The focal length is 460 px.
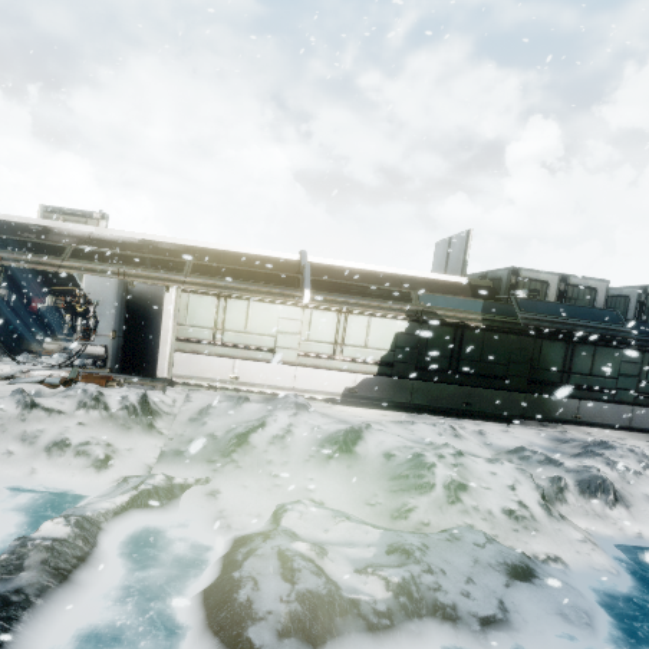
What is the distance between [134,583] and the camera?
17.7 feet

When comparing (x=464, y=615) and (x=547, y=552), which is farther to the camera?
(x=547, y=552)

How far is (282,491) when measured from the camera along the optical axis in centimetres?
821

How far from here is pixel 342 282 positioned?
49.1ft

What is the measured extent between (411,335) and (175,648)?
1102 cm

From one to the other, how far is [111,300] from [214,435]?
18.2 ft

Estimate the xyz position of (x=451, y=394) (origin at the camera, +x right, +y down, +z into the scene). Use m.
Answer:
(3.83, 2.19, 14.45)

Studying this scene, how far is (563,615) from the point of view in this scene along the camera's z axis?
19.8 feet

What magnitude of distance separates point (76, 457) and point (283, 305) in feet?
23.4

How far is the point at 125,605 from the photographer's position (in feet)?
16.5

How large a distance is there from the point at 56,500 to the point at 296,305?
8171mm

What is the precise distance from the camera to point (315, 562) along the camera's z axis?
5.75 meters

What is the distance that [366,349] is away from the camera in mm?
13986

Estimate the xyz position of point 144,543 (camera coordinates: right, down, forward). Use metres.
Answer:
(-2.71, 3.29, 6.42)

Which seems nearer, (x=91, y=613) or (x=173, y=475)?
(x=91, y=613)

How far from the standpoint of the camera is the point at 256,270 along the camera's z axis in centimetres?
1450

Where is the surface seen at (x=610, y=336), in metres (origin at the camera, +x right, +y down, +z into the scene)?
(8.44, 0.44, 14.63)

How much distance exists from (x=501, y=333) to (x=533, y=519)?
7.17 m

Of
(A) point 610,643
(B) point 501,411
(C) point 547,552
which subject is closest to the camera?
(A) point 610,643

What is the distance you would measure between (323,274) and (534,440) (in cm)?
821

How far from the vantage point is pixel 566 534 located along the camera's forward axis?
27.4 ft

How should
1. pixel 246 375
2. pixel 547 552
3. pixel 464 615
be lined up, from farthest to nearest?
pixel 246 375
pixel 547 552
pixel 464 615

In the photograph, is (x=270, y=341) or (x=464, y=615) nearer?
(x=464, y=615)
